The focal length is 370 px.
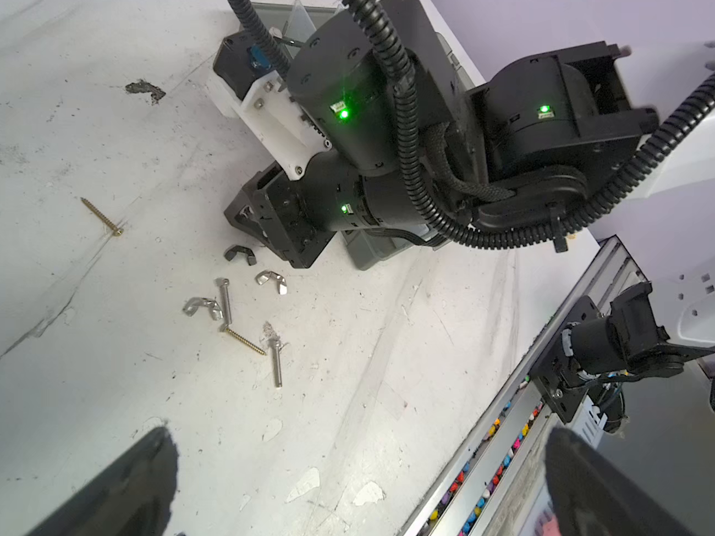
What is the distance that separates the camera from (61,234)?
27.8cm

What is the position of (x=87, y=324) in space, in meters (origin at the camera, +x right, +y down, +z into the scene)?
(-0.189, 0.036, 0.268)

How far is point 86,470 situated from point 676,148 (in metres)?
0.366

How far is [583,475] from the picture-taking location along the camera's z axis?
0.083 metres

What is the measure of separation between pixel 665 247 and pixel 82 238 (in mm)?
854

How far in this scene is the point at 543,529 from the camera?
0.385 m

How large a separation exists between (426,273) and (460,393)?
0.126 metres

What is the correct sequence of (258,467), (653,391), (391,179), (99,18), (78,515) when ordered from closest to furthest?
1. (78,515)
2. (391,179)
3. (258,467)
4. (99,18)
5. (653,391)

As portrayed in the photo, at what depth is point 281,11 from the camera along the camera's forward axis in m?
0.408

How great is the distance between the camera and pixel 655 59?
6.89 inches

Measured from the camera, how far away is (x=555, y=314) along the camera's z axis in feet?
1.731

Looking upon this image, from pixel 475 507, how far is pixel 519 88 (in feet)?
1.156

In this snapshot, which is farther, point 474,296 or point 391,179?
point 474,296

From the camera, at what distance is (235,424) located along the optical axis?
0.956 feet

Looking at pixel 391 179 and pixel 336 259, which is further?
pixel 336 259

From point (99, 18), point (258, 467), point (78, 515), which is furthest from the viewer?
point (99, 18)

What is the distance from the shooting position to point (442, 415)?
37.9 centimetres

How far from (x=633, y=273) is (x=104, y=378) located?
0.803 metres

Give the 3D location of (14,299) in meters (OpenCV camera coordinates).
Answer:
(-0.227, 0.018, 0.254)

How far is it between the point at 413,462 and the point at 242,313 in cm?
19.8

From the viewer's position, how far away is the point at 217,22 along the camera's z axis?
0.415 m

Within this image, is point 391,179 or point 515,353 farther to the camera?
point 515,353

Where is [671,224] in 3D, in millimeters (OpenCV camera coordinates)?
(554, -73, 638)
